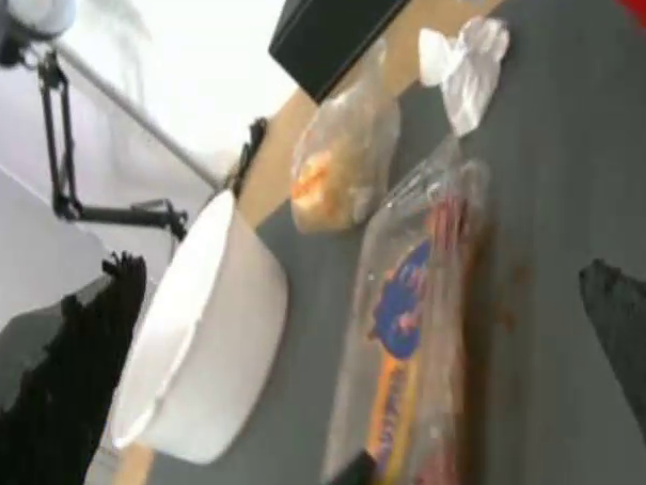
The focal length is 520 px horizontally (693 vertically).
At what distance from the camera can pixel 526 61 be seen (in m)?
0.39

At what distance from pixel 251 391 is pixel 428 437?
27.0 cm

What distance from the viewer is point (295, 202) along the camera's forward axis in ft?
1.60

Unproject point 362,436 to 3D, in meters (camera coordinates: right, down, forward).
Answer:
(0.023, 0.085, 0.301)

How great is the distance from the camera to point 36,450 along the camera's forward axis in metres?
0.08

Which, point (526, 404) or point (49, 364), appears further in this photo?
point (526, 404)

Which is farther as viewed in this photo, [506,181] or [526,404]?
[506,181]

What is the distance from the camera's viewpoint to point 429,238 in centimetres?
32.9

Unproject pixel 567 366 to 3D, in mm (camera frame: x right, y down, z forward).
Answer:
(120, 46, 252)

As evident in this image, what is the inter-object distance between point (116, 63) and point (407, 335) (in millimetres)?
916

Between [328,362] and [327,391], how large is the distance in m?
0.02

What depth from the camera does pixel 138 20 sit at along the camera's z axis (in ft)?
3.12

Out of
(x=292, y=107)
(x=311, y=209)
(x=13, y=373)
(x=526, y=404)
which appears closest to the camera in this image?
(x=13, y=373)

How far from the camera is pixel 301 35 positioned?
709mm

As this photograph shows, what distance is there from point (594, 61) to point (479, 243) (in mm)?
109

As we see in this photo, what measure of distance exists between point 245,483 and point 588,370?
31.9 centimetres

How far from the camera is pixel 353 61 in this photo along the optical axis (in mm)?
719

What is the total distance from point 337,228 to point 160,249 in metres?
0.98

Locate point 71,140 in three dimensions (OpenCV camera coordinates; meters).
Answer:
(-0.444, -0.134, 0.912)

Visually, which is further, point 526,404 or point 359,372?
point 359,372

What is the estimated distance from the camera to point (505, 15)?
43.6 cm

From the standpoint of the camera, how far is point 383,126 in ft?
1.52

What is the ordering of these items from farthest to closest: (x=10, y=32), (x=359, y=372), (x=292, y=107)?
1. (x=292, y=107)
2. (x=10, y=32)
3. (x=359, y=372)
